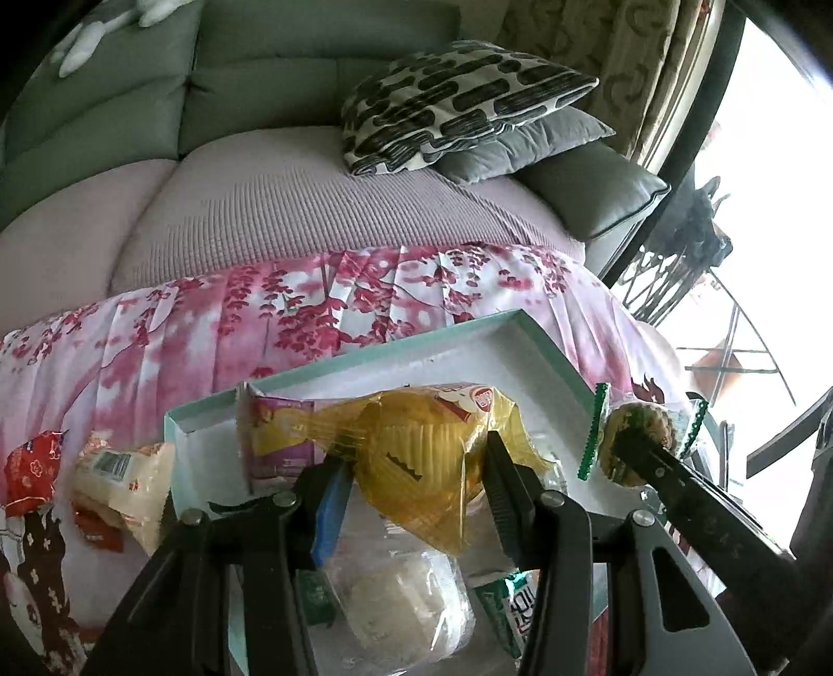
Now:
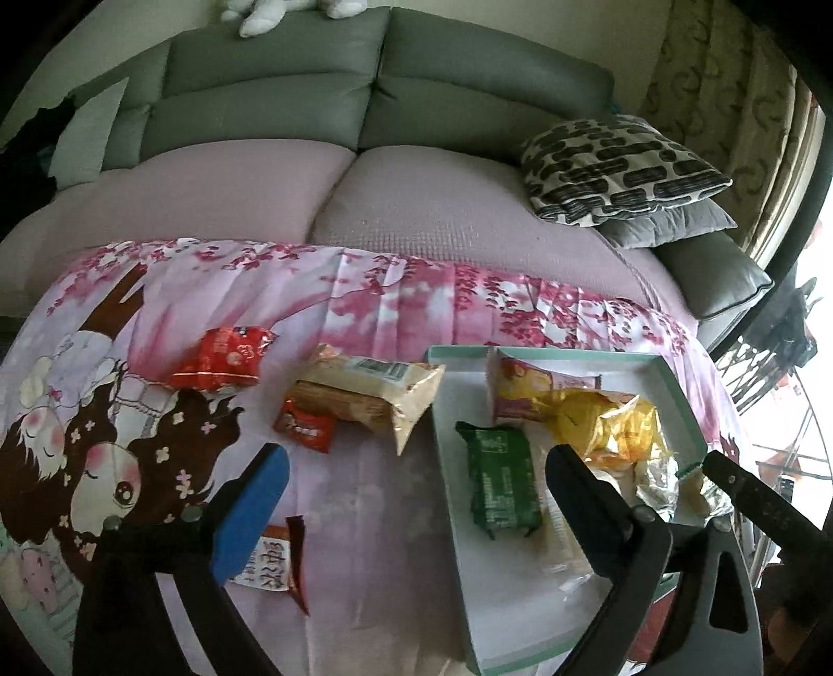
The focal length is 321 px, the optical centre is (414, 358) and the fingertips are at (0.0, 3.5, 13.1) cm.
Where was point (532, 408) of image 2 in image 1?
[286, 464]
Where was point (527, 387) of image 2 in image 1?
[277, 434]
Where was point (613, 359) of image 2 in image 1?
[443, 337]
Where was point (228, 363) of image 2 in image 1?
[26, 486]
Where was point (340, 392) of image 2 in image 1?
[91, 500]
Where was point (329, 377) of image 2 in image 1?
[83, 483]
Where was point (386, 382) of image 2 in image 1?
[112, 485]
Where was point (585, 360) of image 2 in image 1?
[396, 353]
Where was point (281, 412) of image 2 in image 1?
[74, 521]
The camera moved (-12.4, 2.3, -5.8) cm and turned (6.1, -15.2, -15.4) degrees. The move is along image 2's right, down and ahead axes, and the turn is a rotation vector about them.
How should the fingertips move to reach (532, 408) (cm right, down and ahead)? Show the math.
Same point in image 1: (286, 464)
Lens distortion: too large to triangulate
Estimated depth ≈ 21.5 cm
Right of the camera ≈ 8.3 cm
Down from the camera ≈ 3.6 cm
From the fingertips = (right, down, depth) − fingertips = (8.3, 3.6, 21.5) − (0.0, 3.5, 13.1) = (8.3, 0.1, 8.4) cm
Between the fingers? no
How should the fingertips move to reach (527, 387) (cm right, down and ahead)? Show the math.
Same point in image 1: (277, 434)
Lens distortion: too large to triangulate
Estimated depth ≈ 22.1 cm
Right of the camera ≈ 8.1 cm
Down from the camera ≈ 2.1 cm
From the fingertips = (right, down, depth) − fingertips = (8.1, 2.1, 22.1) − (0.0, 3.5, 13.1) = (8.1, -1.4, 9.0) cm
Between the fingers? no
